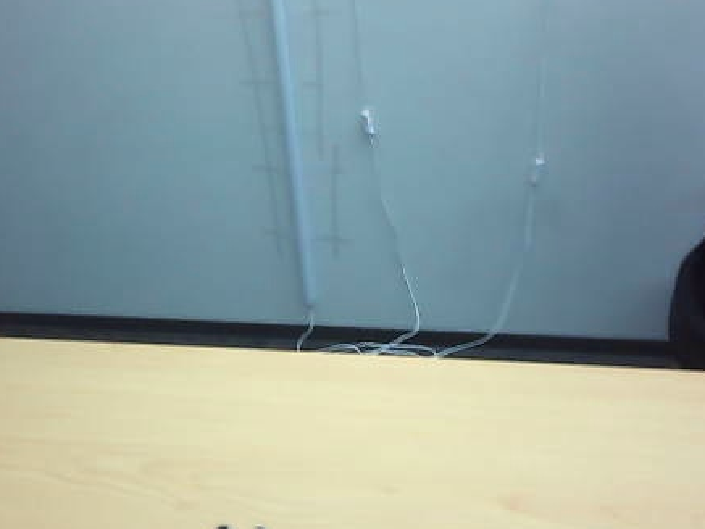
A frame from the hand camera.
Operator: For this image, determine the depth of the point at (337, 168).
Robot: 2.05 m
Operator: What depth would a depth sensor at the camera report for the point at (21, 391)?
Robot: 0.76 m
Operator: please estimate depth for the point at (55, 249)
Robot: 2.35 m
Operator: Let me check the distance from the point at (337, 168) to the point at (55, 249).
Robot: 1.00 m
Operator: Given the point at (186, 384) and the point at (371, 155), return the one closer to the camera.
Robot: The point at (186, 384)
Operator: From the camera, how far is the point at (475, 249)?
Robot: 2.09 m
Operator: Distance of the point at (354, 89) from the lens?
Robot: 1.93 m
